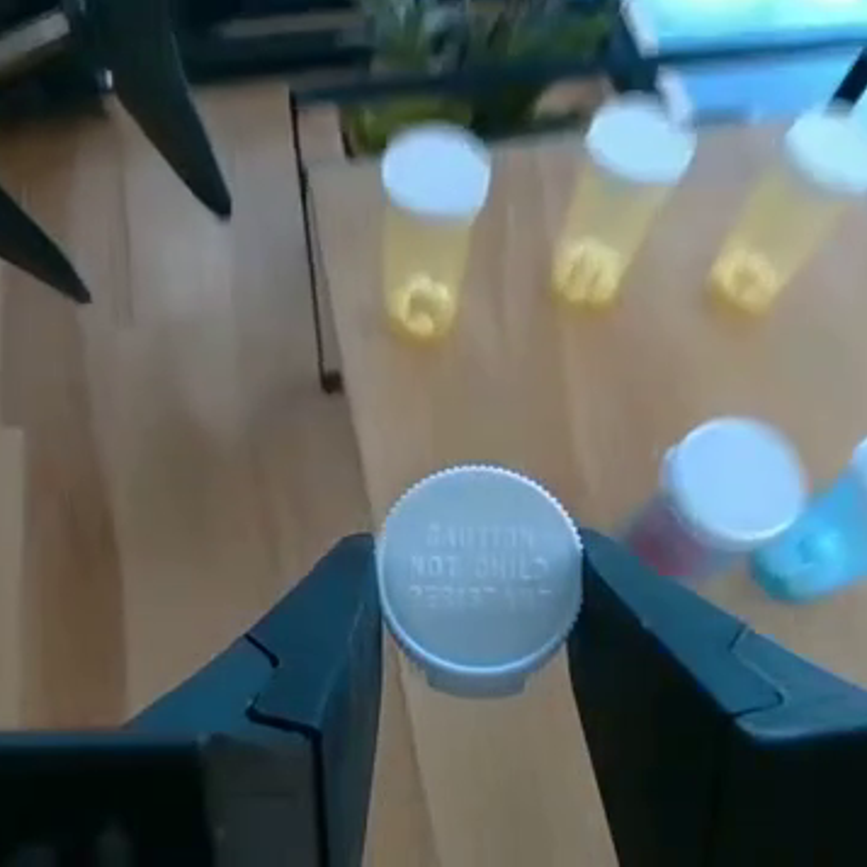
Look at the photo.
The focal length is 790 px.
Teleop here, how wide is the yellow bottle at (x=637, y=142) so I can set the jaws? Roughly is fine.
1 inch
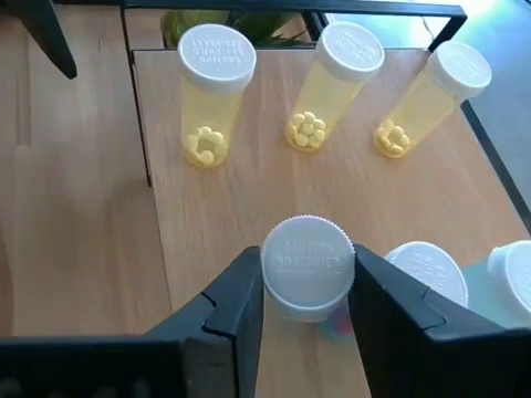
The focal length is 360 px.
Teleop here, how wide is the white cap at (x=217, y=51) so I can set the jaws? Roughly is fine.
1 inch
